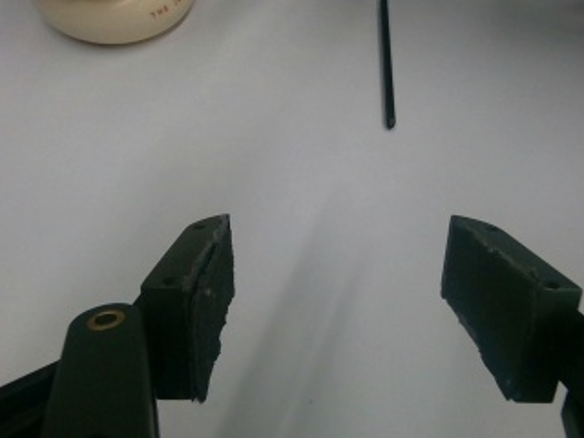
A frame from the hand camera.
**What's the depth of point (x=519, y=305) in this frame?
[A] 104 mm
[B] 35 mm
[C] 50 mm
[D] 72 mm**
D

**What's the depth of point (x=148, y=327) in this frame?
[A] 70 mm
[B] 101 mm
[C] 48 mm
[D] 146 mm**
A

**What's the depth of point (x=276, y=26) in this frame?
[A] 460 mm
[B] 272 mm
[C] 776 mm**
B

